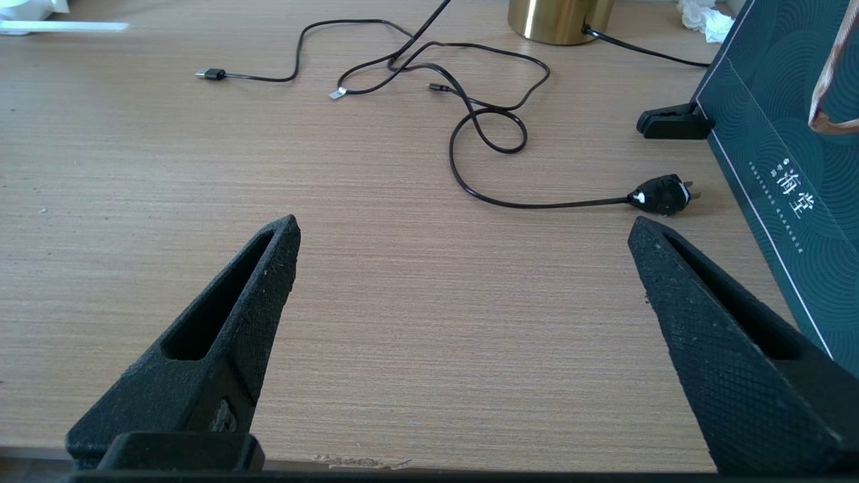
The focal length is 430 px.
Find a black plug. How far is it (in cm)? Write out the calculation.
Pixel: (660, 196)
Edges: (655, 178), (670, 214)
Size in pixels = √((670 − 655)² + (214 − 178)²) = 39 px
Actual size ≈ 3.1 cm
Distance from the camera = focal length × actual size / size in pixels = 430 × 3.1 / 39 = 34.2 cm
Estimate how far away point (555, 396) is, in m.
0.261
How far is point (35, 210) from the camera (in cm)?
34.7
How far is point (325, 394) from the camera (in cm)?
26.1
